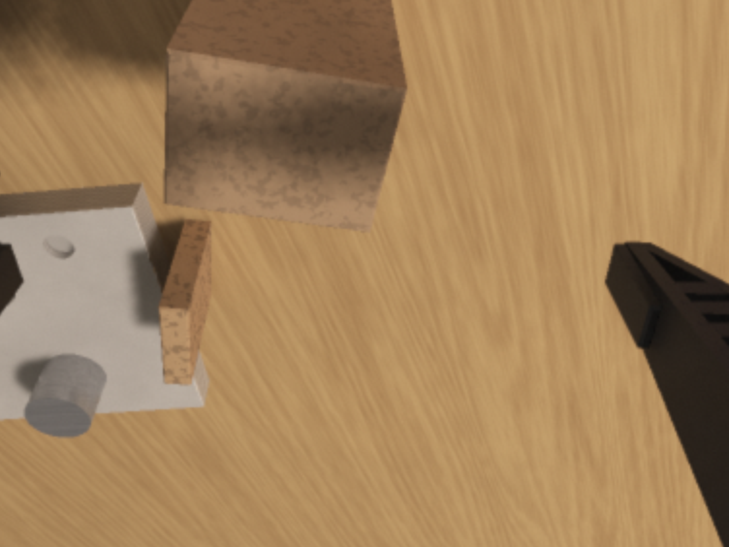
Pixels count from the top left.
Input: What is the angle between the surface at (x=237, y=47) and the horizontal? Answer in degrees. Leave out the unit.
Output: 90
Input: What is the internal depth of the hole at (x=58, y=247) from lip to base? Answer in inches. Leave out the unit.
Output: 0.2
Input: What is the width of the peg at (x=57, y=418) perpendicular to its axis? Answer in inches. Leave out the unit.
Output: 1.2
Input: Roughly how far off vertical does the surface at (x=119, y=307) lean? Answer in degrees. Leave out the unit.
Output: 90
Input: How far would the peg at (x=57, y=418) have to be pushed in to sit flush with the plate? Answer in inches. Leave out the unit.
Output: 1.0
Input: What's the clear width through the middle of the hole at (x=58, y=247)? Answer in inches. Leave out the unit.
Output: 0.5
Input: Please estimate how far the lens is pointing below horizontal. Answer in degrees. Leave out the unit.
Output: 48
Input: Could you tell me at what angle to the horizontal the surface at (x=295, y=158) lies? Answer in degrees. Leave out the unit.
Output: 0
